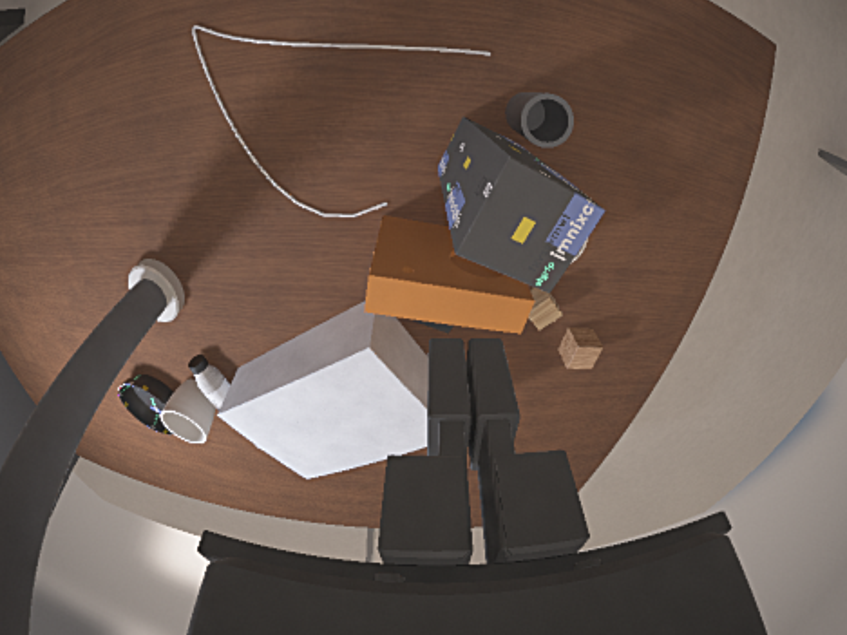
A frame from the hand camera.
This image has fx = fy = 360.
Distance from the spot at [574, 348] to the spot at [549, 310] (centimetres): 7.7 cm
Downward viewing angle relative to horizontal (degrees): 53 degrees
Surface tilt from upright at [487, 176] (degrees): 1 degree
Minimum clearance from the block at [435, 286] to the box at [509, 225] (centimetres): 4.6 cm
